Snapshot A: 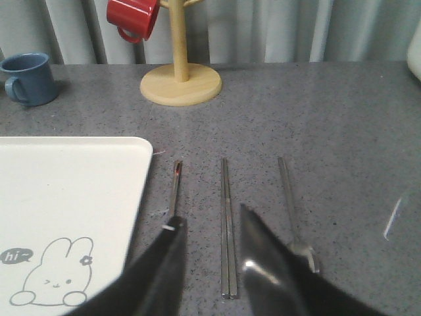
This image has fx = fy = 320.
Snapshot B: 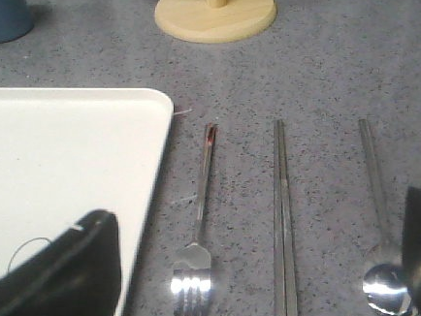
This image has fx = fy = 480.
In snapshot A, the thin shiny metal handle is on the right.
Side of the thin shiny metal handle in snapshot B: right.
